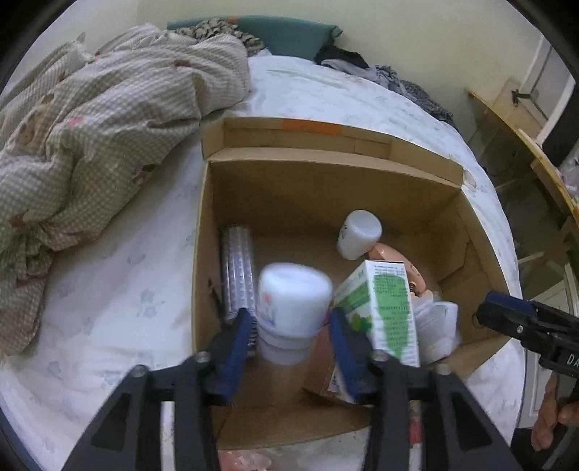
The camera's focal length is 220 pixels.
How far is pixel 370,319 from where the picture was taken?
10.0 cm.
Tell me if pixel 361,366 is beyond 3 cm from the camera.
Yes.
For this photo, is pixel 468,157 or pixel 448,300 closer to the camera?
Pixel 448,300.
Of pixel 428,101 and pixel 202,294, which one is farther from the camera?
Pixel 428,101.
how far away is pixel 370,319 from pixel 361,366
3.1 cm.
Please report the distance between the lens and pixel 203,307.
11.3 cm.
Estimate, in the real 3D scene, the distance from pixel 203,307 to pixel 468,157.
76.6 cm.
